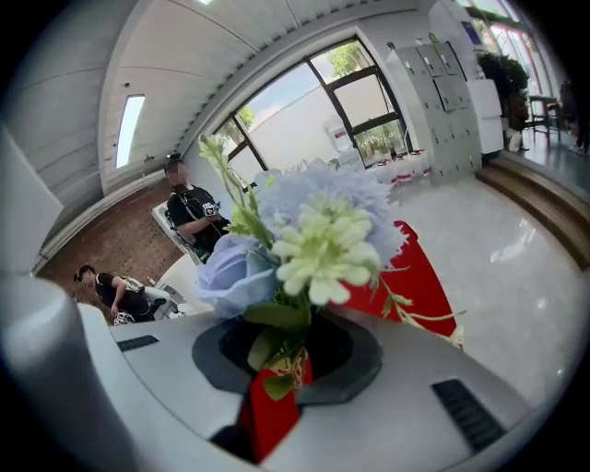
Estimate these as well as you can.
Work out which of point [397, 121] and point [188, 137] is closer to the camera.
point [397, 121]
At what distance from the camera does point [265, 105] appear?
2.03 m
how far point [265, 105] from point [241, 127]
0.64 m
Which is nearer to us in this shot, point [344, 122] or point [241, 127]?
point [344, 122]
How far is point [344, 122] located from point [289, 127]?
0.98 m
